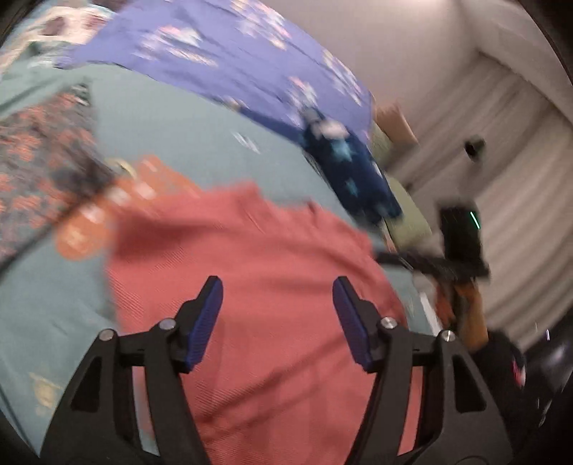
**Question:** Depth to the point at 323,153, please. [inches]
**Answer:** 19.1 inches

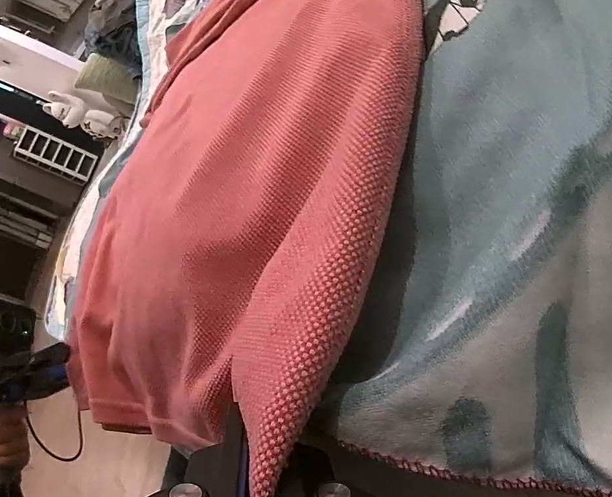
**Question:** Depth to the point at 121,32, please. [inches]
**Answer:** 42.9 inches

